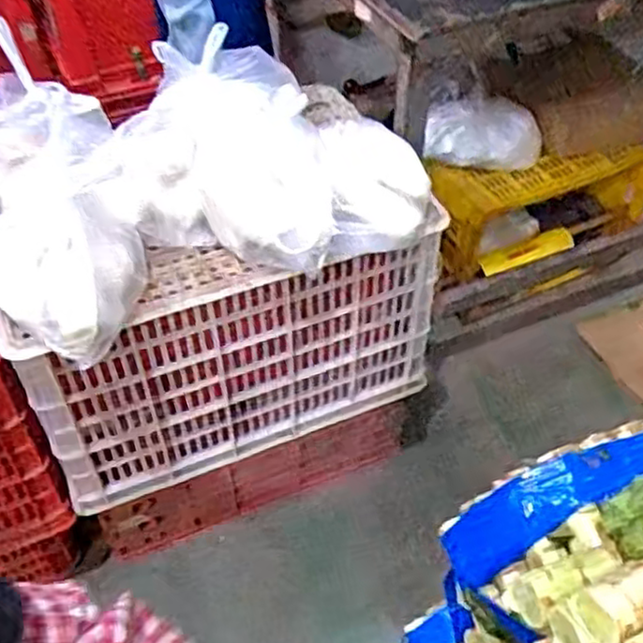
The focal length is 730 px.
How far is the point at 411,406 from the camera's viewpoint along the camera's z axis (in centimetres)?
154.8

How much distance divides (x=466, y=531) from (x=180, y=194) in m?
0.596

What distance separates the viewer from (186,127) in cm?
109.1

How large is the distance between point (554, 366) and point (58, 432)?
1.199 meters

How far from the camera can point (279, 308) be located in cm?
111.3

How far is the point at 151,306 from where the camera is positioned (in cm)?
97.5

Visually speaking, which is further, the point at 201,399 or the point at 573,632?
the point at 201,399

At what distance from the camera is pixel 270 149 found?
114.0 cm

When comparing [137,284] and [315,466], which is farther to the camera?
[315,466]

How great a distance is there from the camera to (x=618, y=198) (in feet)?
6.912

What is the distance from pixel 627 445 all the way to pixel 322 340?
0.541 m

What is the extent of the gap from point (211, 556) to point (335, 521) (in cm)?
26.9

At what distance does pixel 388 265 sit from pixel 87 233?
480 mm

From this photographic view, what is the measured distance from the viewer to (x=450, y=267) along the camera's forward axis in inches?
79.90

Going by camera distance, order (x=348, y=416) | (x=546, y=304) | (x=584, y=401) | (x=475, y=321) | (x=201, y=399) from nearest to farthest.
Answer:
1. (x=201, y=399)
2. (x=348, y=416)
3. (x=584, y=401)
4. (x=475, y=321)
5. (x=546, y=304)

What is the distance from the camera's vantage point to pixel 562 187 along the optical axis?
6.210 ft

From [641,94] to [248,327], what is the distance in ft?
4.033

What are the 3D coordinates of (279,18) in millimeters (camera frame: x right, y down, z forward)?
(-122, -885, 2114)

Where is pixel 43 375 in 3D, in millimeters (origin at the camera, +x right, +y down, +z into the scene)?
(-368, 71, 958)

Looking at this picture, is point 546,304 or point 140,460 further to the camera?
point 546,304

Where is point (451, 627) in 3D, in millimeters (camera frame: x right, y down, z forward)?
(189, 445, 1060)

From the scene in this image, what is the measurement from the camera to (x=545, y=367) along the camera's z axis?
1.773 m

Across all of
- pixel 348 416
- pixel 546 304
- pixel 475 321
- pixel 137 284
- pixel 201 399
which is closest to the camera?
pixel 137 284
